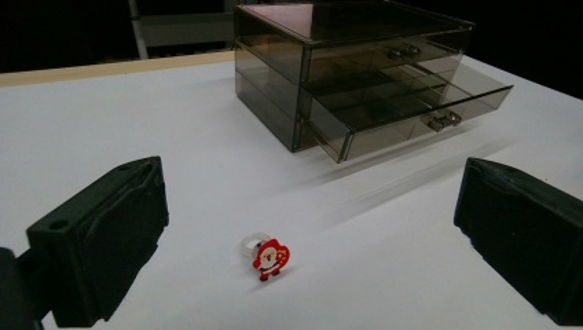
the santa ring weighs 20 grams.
Which sits further from the lens, point <431, 76> or point <200, 74>? Tell me briefly.
=> Point <200, 74> is more distant.
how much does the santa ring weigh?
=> the santa ring weighs 20 grams.
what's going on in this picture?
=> a small santa ring and a see-through dark drawer box with its lower drawer pulled open sit on a white surface, with black gripper fingers at either side.
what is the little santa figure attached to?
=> a clear ring
Depth to the white tabletop at <171, 138>, please. Tell me briefly.
=> 29.2 centimetres.
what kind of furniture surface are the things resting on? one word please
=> table
